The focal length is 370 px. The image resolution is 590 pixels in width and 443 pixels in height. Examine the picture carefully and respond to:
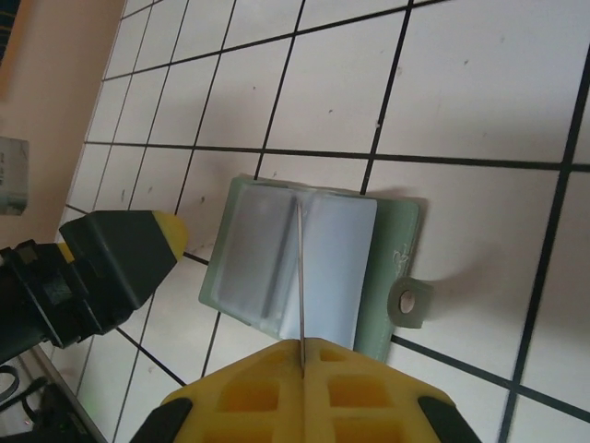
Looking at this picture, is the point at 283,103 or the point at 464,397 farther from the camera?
the point at 283,103

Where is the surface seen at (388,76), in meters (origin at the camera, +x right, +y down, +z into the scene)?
(0.060, -0.095, 0.231)

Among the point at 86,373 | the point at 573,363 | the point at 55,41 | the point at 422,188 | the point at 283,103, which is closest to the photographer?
the point at 573,363

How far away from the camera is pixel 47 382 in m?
0.450

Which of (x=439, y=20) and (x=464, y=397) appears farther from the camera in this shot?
(x=439, y=20)

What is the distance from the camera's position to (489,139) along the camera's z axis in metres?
0.184

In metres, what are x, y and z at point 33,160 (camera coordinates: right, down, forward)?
(-0.414, -0.103, 0.571)

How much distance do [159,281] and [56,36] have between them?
1.849 ft

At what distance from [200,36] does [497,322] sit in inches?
15.42

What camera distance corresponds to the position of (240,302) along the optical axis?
0.862ft

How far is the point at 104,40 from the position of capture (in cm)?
60.8

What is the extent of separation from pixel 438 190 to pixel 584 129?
67mm

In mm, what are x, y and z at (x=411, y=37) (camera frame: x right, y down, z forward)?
(73, -117, 226)

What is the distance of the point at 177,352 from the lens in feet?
1.020

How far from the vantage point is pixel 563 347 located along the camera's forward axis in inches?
5.89

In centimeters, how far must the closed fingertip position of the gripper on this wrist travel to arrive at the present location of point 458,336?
11.5

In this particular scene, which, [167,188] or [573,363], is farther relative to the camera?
[167,188]

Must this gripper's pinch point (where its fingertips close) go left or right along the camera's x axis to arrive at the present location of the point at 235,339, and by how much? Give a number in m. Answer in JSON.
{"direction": "left", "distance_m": 0.046}

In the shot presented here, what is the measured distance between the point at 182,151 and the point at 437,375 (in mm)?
304

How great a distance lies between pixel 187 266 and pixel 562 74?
0.958 ft

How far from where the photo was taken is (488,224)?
177 millimetres

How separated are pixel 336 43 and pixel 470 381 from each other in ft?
0.763

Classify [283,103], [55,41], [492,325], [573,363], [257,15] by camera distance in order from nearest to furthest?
[573,363] < [492,325] < [283,103] < [257,15] < [55,41]

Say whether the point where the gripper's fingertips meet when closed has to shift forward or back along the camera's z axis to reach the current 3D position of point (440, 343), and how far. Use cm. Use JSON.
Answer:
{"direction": "forward", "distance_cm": 8.7}

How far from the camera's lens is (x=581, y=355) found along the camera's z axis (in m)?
0.146

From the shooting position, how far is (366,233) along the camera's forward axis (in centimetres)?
20.8

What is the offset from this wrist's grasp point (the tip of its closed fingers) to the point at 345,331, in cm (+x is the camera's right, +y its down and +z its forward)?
(2.6, 2.5, 11.0)
